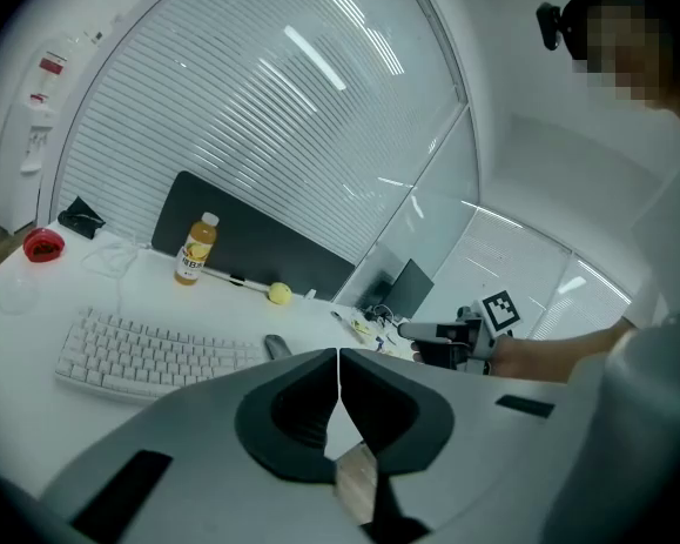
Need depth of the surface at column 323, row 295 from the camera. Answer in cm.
88.2 centimeters
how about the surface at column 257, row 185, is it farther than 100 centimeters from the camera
no
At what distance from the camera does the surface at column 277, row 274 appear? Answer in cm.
66.0 centimeters
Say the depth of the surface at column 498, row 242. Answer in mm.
1565 millimeters
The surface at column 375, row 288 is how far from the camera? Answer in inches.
47.3 inches
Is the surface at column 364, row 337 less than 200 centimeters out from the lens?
yes
